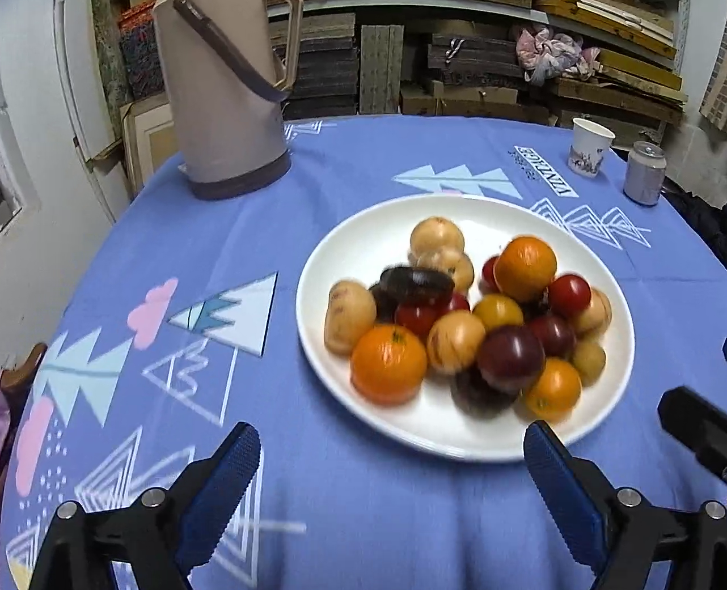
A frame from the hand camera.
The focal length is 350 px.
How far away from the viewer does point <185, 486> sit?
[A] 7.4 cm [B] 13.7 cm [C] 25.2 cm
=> [A]
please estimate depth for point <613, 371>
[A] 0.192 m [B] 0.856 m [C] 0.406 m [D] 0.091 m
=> [A]
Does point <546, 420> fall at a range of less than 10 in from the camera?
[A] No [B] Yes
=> [B]
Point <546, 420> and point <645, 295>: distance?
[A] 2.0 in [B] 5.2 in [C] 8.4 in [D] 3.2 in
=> [C]
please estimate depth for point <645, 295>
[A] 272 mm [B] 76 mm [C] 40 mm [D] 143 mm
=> [A]
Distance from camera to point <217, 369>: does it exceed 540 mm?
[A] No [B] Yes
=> [A]
